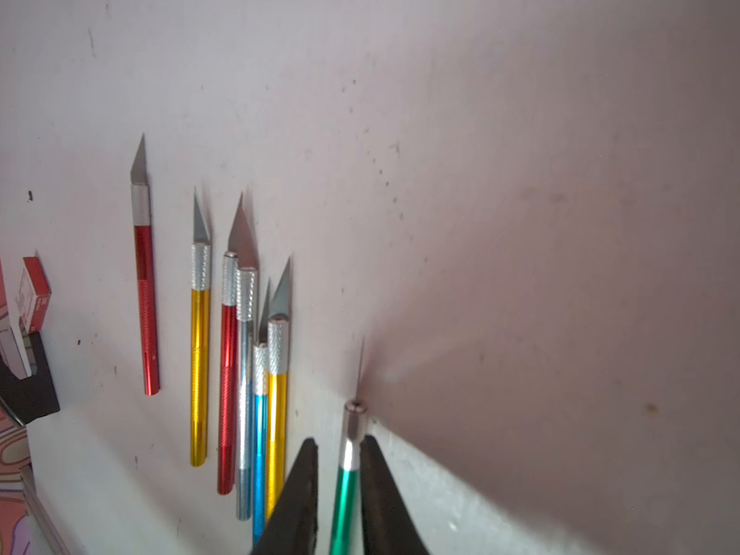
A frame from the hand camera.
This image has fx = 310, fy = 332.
Depth of the spot at column 428, row 402 from the viewer? 10.3 cm
If I'm looking through this camera, how far away is the spot at column 419, row 295? 9.8 cm
Depth estimate for the spot at column 691, row 127, please. 6.7 cm
Depth check: is the spot at column 256, row 385 in front of the spot at column 70, row 277 from the camera's point of view? Yes
Can you measure the spot at column 256, row 385 to the spot at column 691, row 127? 14.7 cm
Is the spot at column 457, row 391 more distant from the camera than 21 cm? No
Depth estimate for the spot at column 79, row 150, please. 19.6 cm
What's the distance between the spot at column 428, row 402 and the spot at column 419, row 295? 3.3 cm
